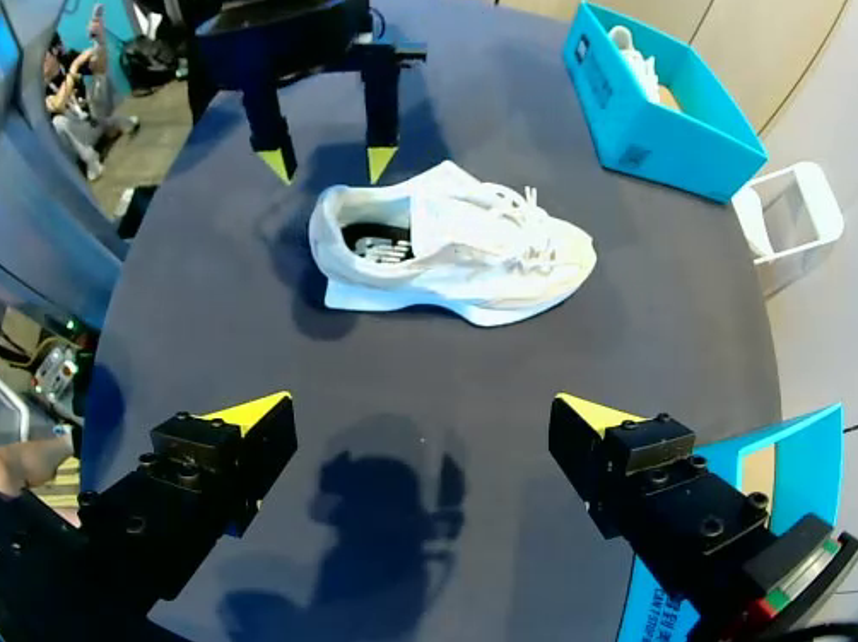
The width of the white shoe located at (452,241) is 124 millimetres.
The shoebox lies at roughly 403 millimetres from the camera.
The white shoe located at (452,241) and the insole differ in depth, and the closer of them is the white shoe.
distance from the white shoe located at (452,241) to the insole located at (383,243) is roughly 100 millimetres
